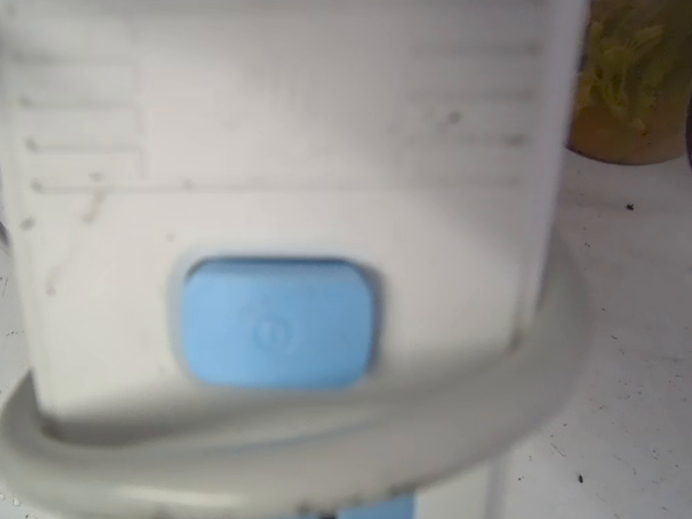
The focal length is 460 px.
- depth at the spot at pixel x=591, y=453: 27.7 centimetres
- further back: the spot at pixel x=442, y=43 or the spot at pixel x=616, y=211: the spot at pixel x=616, y=211
- shallower of the spot at pixel x=598, y=211 and the blue button located at x=278, y=320: the blue button located at x=278, y=320
- the spot at pixel x=599, y=483/the spot at pixel x=196, y=57 closer to camera: the spot at pixel x=196, y=57
- distance camera to the spot at pixel x=55, y=11: 4.3 centimetres
